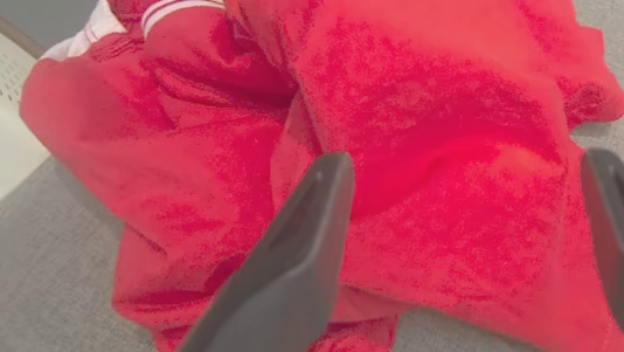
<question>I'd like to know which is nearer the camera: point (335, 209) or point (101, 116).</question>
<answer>Point (335, 209).</answer>
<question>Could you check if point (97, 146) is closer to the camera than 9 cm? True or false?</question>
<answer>False.</answer>
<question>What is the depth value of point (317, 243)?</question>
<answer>About 8.7 cm.</answer>
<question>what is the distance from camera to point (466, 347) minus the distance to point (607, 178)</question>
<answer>About 13.7 cm.</answer>
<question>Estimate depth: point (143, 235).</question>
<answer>About 19.8 cm.</answer>
